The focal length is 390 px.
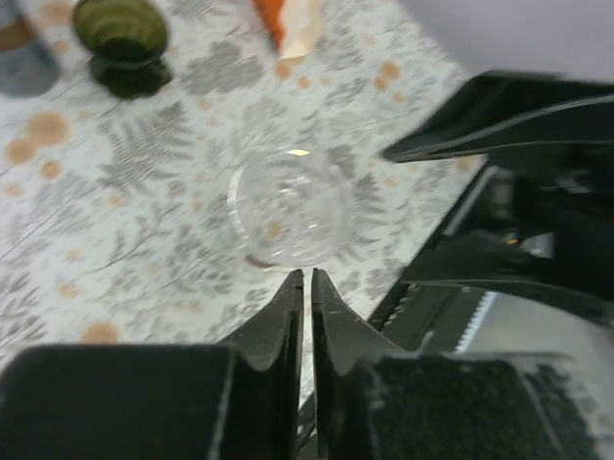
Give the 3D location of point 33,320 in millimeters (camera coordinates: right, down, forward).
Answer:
(-295, 98, 415)

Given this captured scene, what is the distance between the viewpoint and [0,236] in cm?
42.5

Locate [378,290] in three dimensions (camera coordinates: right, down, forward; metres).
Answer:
(0.104, 0.088, 0.559)

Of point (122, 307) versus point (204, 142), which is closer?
point (122, 307)

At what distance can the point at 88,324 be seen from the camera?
0.431 metres

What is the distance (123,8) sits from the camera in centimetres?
46.9

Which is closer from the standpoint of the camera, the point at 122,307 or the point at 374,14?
the point at 122,307

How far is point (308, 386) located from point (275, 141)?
34.3 centimetres

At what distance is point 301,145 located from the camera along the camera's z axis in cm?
58.0

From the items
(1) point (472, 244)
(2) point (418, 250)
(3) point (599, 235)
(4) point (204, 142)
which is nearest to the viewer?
(3) point (599, 235)

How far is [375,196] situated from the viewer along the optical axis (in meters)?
0.600

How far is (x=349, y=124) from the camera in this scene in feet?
2.033

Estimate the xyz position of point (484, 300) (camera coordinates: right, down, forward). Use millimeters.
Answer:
(286, 114, 612)

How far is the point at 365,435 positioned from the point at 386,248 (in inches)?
21.87

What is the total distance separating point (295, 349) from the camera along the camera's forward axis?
0.276 ft

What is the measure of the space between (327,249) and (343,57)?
0.341 meters

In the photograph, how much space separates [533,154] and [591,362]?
63.5 centimetres

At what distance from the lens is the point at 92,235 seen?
45.5 centimetres

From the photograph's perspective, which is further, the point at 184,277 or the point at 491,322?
the point at 491,322

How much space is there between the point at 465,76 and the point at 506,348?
0.510 m

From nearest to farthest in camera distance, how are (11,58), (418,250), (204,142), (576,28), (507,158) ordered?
(507,158) < (11,58) < (204,142) < (418,250) < (576,28)

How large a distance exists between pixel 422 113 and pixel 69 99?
545 mm

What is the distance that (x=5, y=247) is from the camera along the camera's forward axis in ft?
1.391
